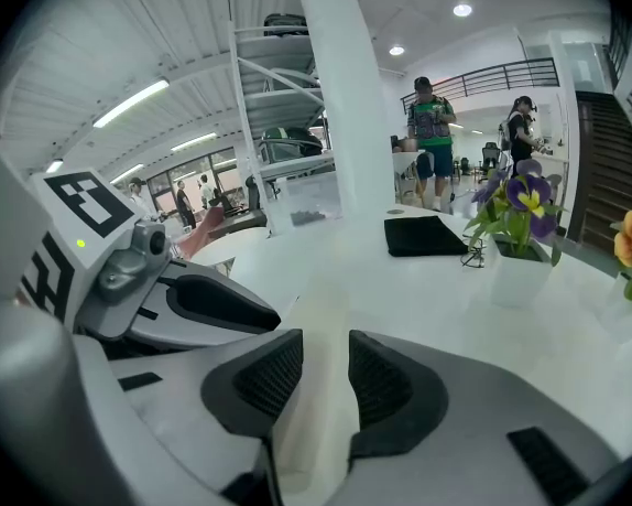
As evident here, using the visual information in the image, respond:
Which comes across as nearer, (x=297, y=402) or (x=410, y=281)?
(x=297, y=402)

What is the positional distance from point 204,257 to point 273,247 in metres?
0.63

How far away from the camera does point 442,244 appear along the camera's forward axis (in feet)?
0.86

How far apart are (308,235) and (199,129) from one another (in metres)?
4.77

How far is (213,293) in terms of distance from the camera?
0.423 feet

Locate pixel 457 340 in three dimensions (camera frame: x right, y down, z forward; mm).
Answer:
(136, 85, 120)

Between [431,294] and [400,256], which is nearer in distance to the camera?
[431,294]

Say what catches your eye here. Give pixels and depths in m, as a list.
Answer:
- case (319,304): 0.217 m

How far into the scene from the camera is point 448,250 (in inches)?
9.46

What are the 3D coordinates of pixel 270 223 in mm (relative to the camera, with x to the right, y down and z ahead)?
(-276, -178, 981)

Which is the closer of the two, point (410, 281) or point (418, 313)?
point (418, 313)

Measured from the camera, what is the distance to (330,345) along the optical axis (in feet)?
0.52

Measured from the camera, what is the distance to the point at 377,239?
1.152 feet

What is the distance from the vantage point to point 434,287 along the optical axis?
18.9 centimetres

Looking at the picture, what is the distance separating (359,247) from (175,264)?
0.30 metres

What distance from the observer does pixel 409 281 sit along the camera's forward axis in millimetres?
212

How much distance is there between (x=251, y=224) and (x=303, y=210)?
2.434ft

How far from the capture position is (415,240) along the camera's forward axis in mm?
293
